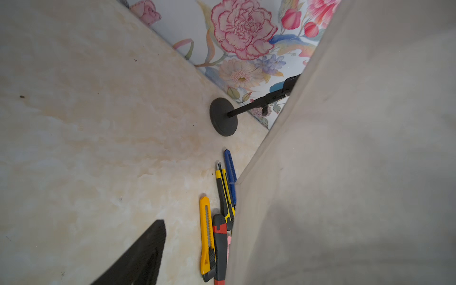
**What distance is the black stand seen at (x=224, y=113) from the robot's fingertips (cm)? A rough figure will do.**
39 cm

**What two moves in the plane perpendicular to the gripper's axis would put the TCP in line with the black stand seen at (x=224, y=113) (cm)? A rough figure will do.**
1 cm left / 6 cm down

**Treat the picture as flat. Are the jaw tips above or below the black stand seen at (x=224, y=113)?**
below

